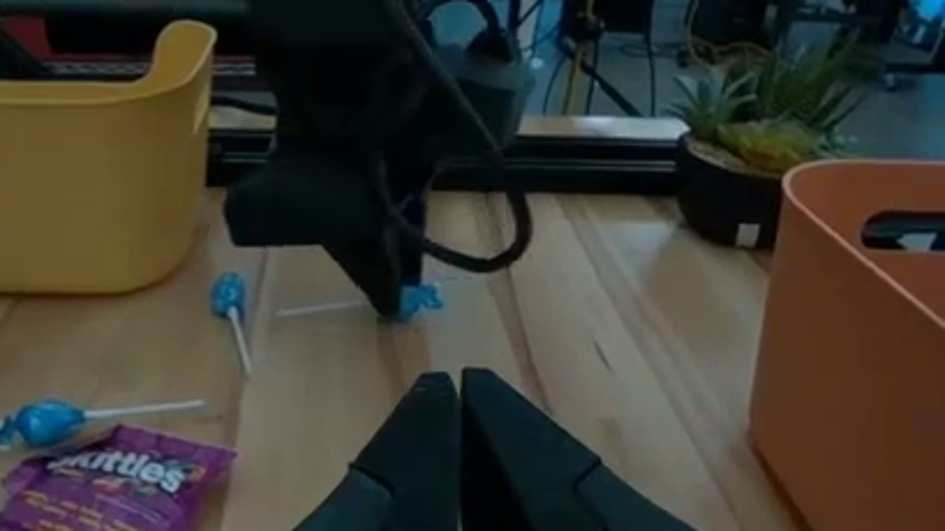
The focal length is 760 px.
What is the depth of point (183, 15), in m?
0.804
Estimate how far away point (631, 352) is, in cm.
39.8
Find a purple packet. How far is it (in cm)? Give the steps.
Location: (105, 497)
Edges: (8, 492), (202, 492)
Size in pixels = 202 − 8 = 194 px
Real size ≈ 7.4 cm
Depth = focal length × real size / size in pixels = 760 × 7.4 / 194 = 29.0 cm
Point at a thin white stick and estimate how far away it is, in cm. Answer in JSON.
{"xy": [190, 405], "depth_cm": 35.0}
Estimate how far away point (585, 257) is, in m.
0.488
